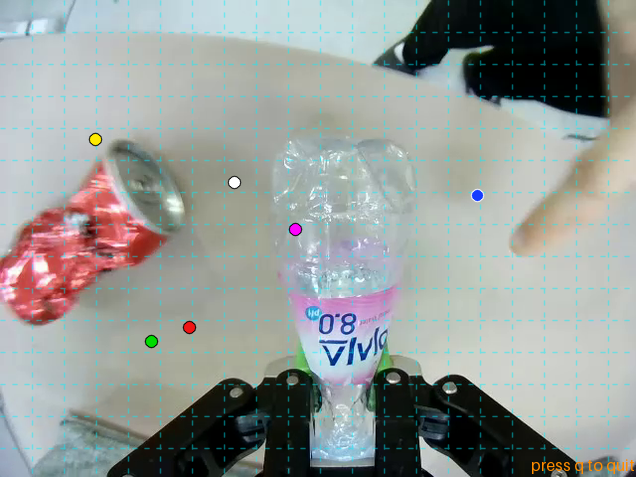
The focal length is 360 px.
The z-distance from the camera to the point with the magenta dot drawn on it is 99 millimeters.
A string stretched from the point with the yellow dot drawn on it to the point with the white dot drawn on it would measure 89 millimeters.
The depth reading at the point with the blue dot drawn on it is 186 millimeters.
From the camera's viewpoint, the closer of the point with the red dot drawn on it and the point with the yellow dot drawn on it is the point with the yellow dot drawn on it.
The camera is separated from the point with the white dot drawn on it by 183 millimeters.
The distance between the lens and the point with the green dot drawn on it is 213 millimeters.
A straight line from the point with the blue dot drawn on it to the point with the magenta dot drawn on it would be 129 millimeters long.
